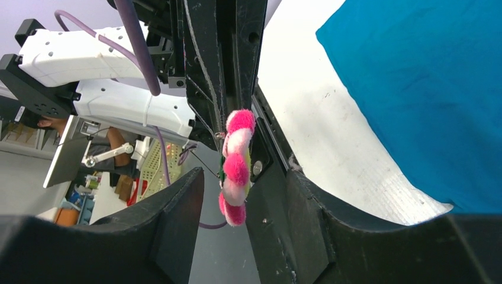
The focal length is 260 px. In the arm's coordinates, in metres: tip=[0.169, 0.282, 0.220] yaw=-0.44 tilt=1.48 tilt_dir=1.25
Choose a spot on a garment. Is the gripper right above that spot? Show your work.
Garment: pixel (412, 49)
Going straight down, the gripper lands at: (422, 222)
Error right in the image: about 0.057 m (measured parallel to the ground, though from here the point appears left of the landing spot)
Error up in the image: about 0.197 m
Image right, in the arm's axes = (cos(yaw), sin(yaw)) = (cos(-0.44), sin(-0.44)) = (0.905, -0.426)
Image up, in the arm's axes = (-sin(yaw), cos(yaw)) = (0.426, 0.905)
Move = error right * image right + error up * image up = 0.057 * (0.905, -0.426) + 0.197 * (0.426, 0.905) = (0.136, 0.154) m
Target = tip + move = (0.169, 0.282) + (0.136, 0.154) = (0.305, 0.436) m
Length of the move = sqrt(0.136^2 + 0.154^2) = 0.205 m
Lined up (within 0.02 m)? 0.205 >= 0.02, so no
